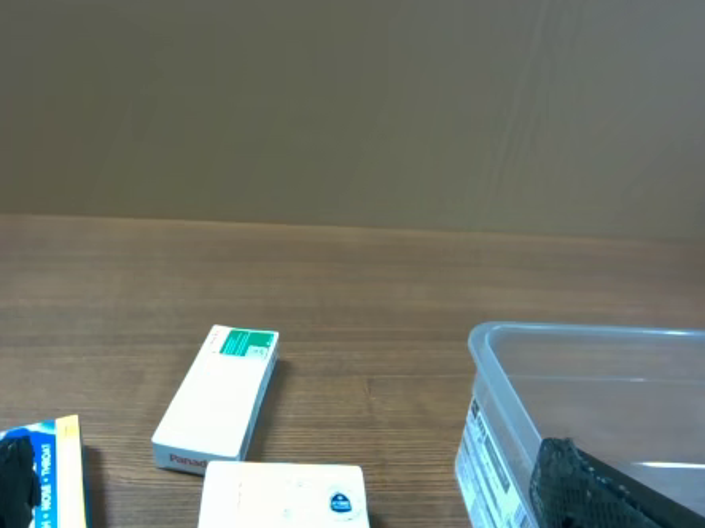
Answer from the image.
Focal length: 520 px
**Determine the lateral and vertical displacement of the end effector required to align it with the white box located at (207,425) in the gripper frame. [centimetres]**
Left 4.6 cm / down 13.5 cm

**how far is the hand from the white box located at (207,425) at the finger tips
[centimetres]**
21.6 cm

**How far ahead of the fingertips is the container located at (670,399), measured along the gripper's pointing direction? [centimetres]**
16.6 cm

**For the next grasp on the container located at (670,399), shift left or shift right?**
Right

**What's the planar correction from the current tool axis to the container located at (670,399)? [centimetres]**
Right 22.3 cm / down 12.0 cm

